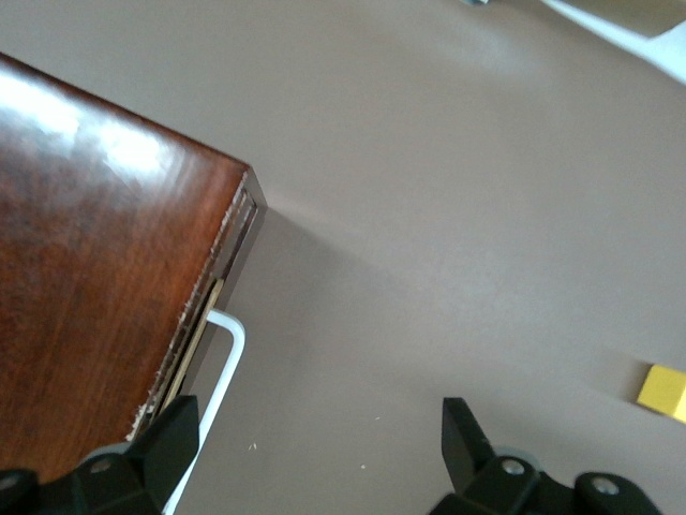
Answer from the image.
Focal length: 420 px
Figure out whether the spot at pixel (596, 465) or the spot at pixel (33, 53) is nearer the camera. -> the spot at pixel (33, 53)
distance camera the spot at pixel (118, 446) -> 0.199m
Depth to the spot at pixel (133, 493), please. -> 0.090m
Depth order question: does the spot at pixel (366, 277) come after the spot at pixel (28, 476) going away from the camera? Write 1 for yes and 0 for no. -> 1
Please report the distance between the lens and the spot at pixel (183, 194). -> 0.219m
